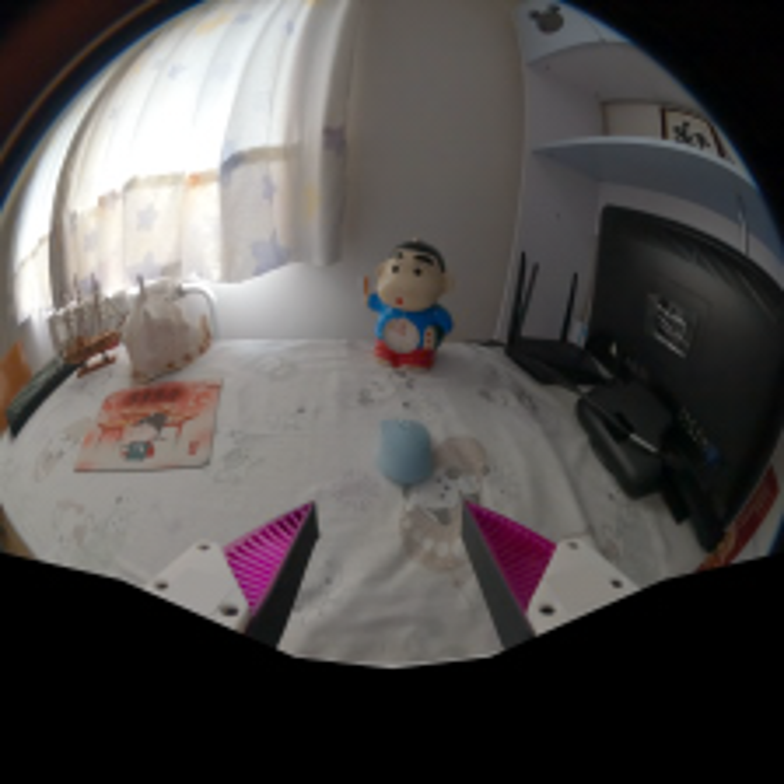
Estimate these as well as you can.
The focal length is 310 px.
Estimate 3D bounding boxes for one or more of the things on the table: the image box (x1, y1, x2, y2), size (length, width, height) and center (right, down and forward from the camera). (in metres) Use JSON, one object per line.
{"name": "light blue object", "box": [378, 420, 434, 486], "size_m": [0.065, 0.064, 0.036], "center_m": [0.016, 0.071, 0.343]}

